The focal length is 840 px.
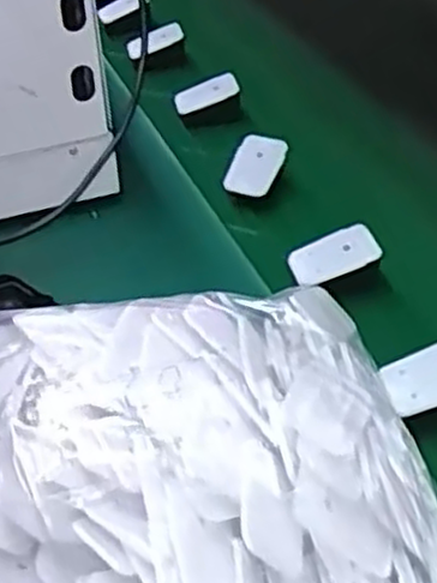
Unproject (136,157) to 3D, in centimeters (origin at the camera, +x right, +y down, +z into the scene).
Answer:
(-7.6, -12.4, 76.5)

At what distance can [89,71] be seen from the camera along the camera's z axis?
69.0 cm

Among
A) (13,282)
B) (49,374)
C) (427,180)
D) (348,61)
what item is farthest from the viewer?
(348,61)

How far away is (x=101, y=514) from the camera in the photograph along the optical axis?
1.528ft

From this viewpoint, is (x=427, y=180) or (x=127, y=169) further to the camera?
(x=427, y=180)

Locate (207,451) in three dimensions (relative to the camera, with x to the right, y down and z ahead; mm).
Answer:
(-7, 82, 447)

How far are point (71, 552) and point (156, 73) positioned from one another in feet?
2.169

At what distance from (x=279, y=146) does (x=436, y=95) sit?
107.4 centimetres

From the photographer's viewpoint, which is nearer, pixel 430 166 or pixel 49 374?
pixel 49 374

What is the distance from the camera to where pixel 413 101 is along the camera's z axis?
5.802 feet

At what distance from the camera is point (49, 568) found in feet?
1.512

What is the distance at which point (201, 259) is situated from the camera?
79.6 cm

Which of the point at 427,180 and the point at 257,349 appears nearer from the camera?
the point at 257,349

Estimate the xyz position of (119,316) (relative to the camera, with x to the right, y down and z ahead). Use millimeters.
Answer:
(-61, 15, 519)

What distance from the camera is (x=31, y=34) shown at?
2.133 feet

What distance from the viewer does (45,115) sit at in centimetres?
70.0

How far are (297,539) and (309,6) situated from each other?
1.380 m

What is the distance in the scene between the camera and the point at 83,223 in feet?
2.525

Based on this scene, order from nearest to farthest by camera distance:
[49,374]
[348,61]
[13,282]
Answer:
[49,374], [13,282], [348,61]

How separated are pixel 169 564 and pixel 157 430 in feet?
0.217

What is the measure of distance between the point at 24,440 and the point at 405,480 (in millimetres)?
204

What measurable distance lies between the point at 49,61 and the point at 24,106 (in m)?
0.045

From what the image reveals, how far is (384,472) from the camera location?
1.534 ft
